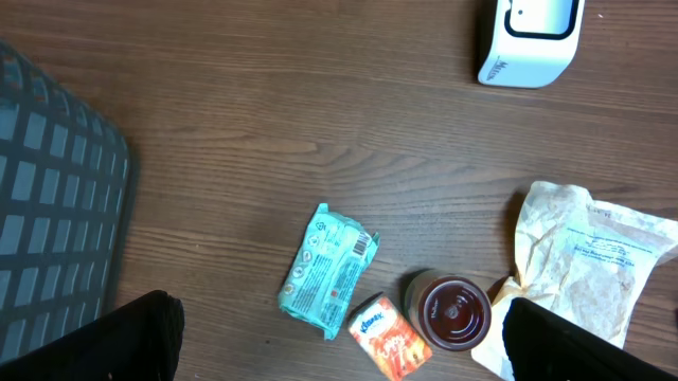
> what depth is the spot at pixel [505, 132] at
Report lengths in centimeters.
The depth is 40.7 centimeters.
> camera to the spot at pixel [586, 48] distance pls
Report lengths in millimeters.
About 425 millimeters.
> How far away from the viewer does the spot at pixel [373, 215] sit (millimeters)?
Depth: 392 millimeters.
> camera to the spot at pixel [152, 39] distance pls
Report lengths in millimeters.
About 429 millimeters from the camera.
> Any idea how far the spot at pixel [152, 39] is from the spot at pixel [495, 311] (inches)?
approx 20.0 inches
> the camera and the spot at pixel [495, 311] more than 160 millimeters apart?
yes
